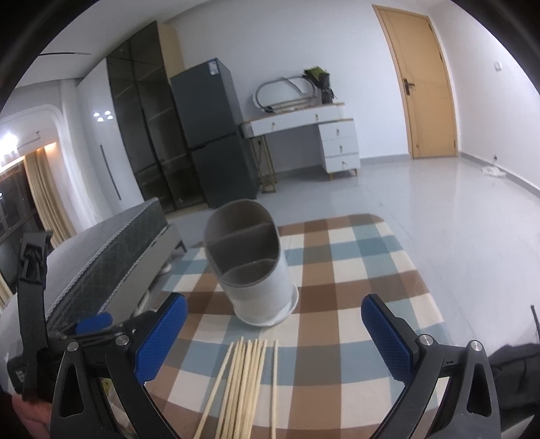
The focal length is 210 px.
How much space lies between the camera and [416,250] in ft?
2.74

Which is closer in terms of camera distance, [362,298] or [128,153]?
[362,298]

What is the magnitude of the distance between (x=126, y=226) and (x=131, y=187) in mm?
1591

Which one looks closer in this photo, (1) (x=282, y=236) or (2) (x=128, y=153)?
(1) (x=282, y=236)

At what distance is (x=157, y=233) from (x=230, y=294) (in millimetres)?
1013

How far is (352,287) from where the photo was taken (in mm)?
345

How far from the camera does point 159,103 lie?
1.51m

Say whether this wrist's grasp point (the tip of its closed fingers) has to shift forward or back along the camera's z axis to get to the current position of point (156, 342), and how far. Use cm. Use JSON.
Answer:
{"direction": "back", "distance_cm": 5.7}

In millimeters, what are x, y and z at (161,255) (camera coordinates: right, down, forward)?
(-638, 115, 1043)

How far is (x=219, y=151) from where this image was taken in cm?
169.1

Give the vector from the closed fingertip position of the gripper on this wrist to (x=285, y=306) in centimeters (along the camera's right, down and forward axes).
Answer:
(1.5, 7.7, 18.5)

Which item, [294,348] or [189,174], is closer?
[294,348]

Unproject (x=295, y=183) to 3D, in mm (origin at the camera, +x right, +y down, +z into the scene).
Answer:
(203, -516, 2061)

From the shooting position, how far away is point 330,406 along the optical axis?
181 mm

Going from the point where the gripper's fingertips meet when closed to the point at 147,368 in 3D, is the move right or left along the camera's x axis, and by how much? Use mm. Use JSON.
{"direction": "left", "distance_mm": 54}

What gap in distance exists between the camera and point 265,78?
5.742 ft

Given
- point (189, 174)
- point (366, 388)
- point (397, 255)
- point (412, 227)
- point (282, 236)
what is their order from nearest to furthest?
point (366, 388)
point (397, 255)
point (282, 236)
point (412, 227)
point (189, 174)

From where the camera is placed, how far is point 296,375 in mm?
233

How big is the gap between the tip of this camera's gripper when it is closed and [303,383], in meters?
0.18

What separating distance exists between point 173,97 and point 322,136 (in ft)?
4.62

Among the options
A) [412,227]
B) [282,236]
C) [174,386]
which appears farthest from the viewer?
[412,227]

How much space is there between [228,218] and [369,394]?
0.33 meters

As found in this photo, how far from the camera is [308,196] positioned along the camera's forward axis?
66.75 inches

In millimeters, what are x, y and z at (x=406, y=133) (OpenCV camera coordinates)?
(1586, -1229, 1941)

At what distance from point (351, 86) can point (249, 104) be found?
1.14 metres

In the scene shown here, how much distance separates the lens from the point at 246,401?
20.7 cm

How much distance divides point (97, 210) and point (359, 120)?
10.997ft
